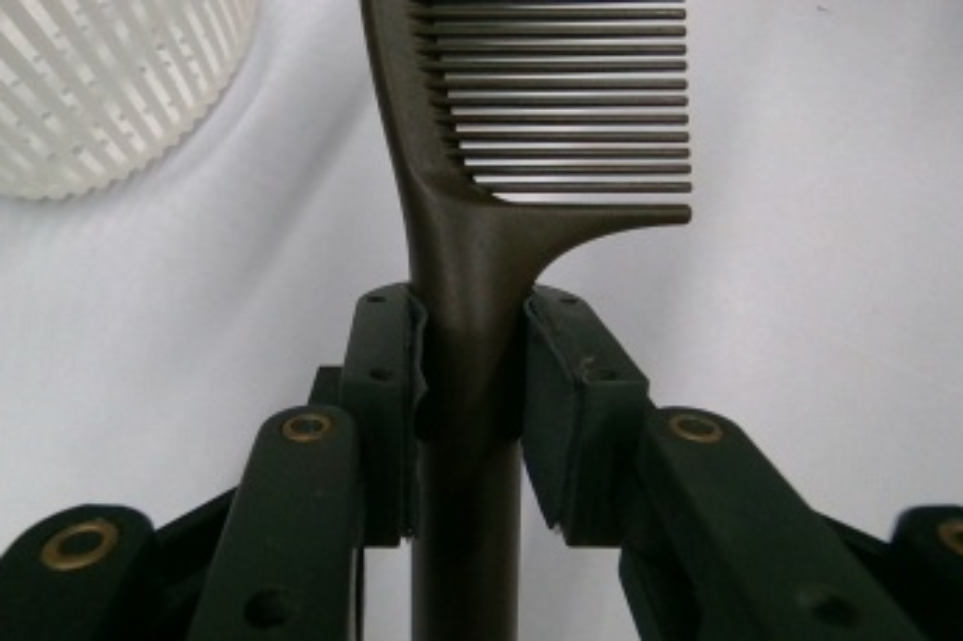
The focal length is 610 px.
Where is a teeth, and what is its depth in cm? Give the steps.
Pixel: (547, 68)
Endpoints: (435, 100), (687, 100)
Span in the image = 687 − 435 = 252 px
Physical span ≈ 4.2 cm
Distance = focal length × physical span ÷ span in the image = 610 × 4.2 ÷ 252 = 10.2 cm
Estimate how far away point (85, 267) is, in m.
0.181
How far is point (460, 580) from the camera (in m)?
0.100
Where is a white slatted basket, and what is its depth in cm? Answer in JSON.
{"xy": [34, 93], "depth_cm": 14.7}
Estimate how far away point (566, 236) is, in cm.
9.9
